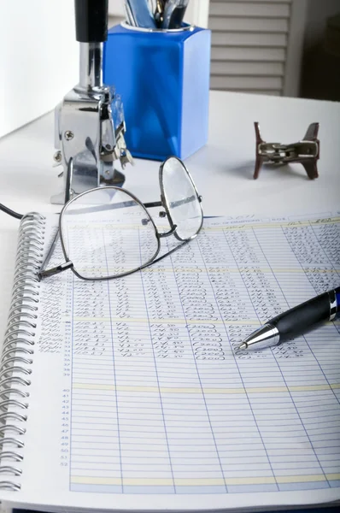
depth order the black pen grip at <302, 317> vs the eyeglasses at <125, 227> - farther: The eyeglasses.
camera-nearest of point <194, 421> and point <147, 151>: Point <194, 421>.
distance from camera to point <181, 321>: 66.1 centimetres.
camera depth of point <30, 56>: 95.5 centimetres.
dist the black pen grip at <302, 317> to the eyeglasses at <125, 227>: 16.4 centimetres.
point <181, 321> → point <194, 421> length: 9.2 centimetres.
point <30, 56> distance from point <147, 151>: 15.0 centimetres.
